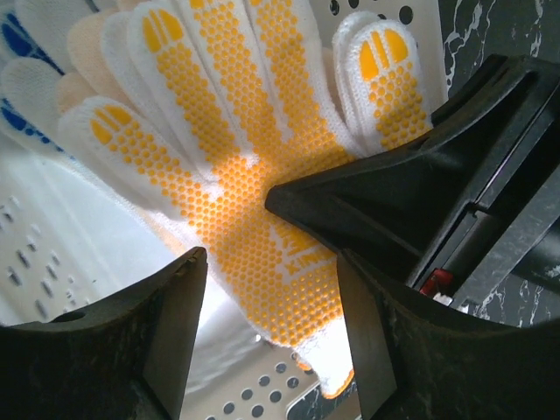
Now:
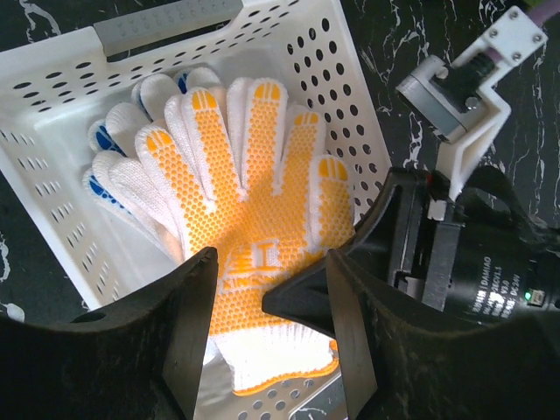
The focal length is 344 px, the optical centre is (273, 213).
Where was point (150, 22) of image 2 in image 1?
out of view
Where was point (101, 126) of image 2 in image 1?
[10, 14]
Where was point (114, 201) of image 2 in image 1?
[46, 140]
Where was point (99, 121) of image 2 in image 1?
[6, 7]
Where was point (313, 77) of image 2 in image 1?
out of view
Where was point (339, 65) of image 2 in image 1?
out of view
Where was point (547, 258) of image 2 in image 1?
moved
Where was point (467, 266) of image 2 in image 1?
moved
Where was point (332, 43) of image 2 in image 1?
out of view
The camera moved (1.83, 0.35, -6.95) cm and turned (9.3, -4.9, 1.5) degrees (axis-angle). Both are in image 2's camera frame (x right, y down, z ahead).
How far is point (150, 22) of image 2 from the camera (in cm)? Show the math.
Same point in image 1: out of view, so can't triangulate
Estimated depth ≈ 17.5 cm
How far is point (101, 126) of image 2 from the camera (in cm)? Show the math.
Same point in image 1: (10, 14)
Lens distortion: small
Corrected for the turn = (10, 14) rotated by (-9.3, 4.9, -1.5) degrees = (66, 97)
Parallax in x = 66 − 101 = -35 px
Pixels from centre = 66 − 273 = -207 px
Depth = (focal length × move right − pixels from centre × move ahead) / parallax = (344 × 1.83 − (-207) × (-6.95)) / (-35) = (629.52 − 1438.65) / (-35) = -809.13 / (-35) = 23.1 cm
